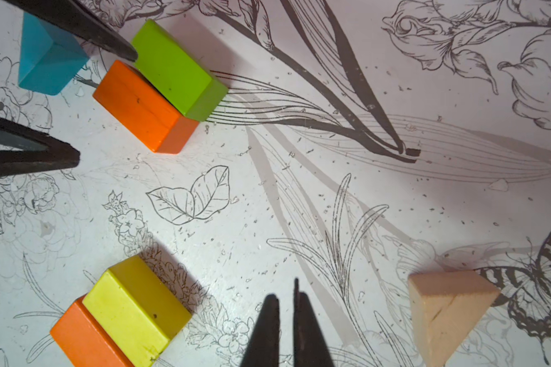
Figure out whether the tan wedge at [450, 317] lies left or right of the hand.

Right

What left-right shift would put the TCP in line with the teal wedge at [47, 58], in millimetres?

Left 171 millimetres

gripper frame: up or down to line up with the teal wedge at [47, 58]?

Up

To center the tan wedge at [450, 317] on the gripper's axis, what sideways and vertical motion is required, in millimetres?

Right 90 millimetres; down 56 millimetres

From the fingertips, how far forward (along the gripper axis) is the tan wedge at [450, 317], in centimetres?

3.7 centimetres

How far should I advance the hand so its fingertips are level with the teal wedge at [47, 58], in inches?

5.6 inches

